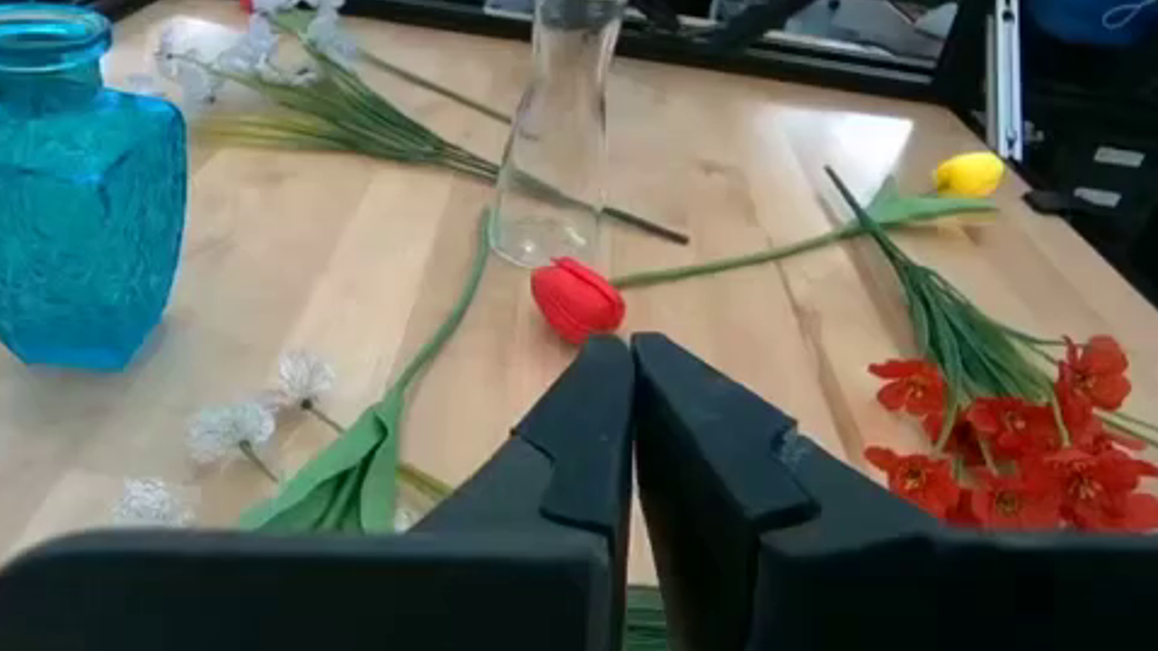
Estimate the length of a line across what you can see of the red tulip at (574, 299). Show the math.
Real span ~ 3.0 cm
Edges: (550, 324), (598, 276)
Span in the image = sqrt((598 - 550)**2 + (324 - 276)**2) = 68 px
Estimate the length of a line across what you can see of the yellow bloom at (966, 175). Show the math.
Real span ~ 4.9 cm
Edges: (933, 175), (1001, 175)
Span in the image = 1001 - 933 = 68 px
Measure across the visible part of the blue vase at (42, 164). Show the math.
Real span ~ 13.1 cm
Edges: (23, 359), (58, 5)
Span in the image = sqrt((58 - 23)**2 + (359 - 5)**2) = 356 px
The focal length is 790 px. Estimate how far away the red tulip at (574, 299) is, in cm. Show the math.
Depth = focal length * real span / span in the image = 790 * 3.0 / 68 = 34.9 cm
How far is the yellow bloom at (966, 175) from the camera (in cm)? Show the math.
Depth = focal length * real span / span in the image = 790 * 4.9 / 68 = 56.9 cm
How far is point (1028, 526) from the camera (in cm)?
28.3
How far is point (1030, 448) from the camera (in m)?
0.298
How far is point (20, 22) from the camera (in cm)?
25.1
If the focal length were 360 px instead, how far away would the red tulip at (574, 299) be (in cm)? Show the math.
Depth = focal length * real span / span in the image = 360 * 3.0 / 68 = 15.9 cm
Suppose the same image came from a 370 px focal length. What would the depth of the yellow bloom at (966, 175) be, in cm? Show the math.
Depth = focal length * real span / span in the image = 370 * 4.9 / 68 = 26.7 cm
